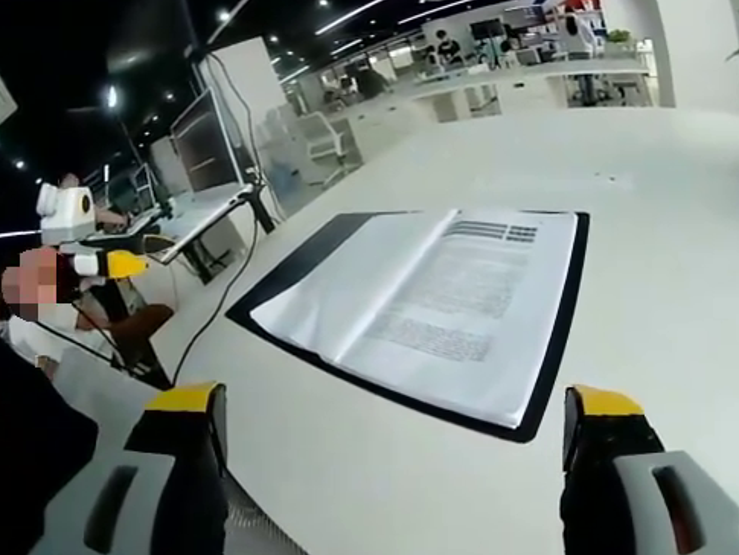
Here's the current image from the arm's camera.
The point at (250, 445) has a depth from the camera of 0.273 m.
The straight-line distance between the point at (354, 299) and the point at (250, 445) is 0.211 m.
In this image, the depth of the point at (582, 377) is roughly 0.205 m.
The camera sees the point at (241, 322) at a depth of 0.470 m.
The estimated depth of the point at (285, 473) from the camera is 0.237 m.
The picture puts the point at (454, 229) at a depth of 0.433 m.
From the point at (285, 473) to the point at (241, 322) it is 0.282 m.
